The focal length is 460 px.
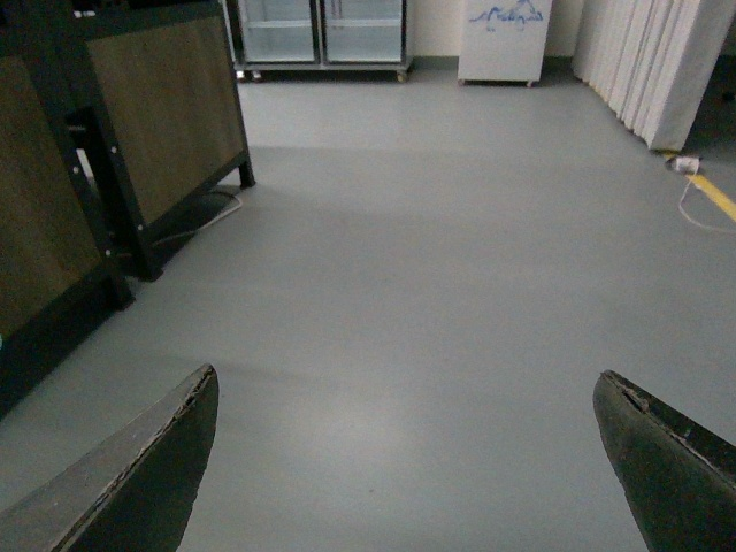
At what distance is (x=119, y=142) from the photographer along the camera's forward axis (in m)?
1.036

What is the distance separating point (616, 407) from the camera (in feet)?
0.299

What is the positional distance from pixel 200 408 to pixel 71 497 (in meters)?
0.027

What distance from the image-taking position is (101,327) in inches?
39.47

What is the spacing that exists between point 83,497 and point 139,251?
120.2cm

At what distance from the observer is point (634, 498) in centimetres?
8.6

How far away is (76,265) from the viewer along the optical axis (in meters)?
0.968

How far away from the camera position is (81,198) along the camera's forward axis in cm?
96.0

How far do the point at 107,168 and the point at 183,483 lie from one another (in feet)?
3.710

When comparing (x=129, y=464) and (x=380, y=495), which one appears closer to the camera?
(x=129, y=464)

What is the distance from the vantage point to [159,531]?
77mm

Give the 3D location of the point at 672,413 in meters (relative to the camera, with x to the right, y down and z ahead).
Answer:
(0.055, 0.024, 0.082)

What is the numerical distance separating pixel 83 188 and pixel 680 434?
1127 mm

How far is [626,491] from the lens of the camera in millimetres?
89

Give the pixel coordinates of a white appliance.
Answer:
(500, 41)

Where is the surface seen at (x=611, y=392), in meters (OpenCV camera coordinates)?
(0.050, 0.023, 0.093)
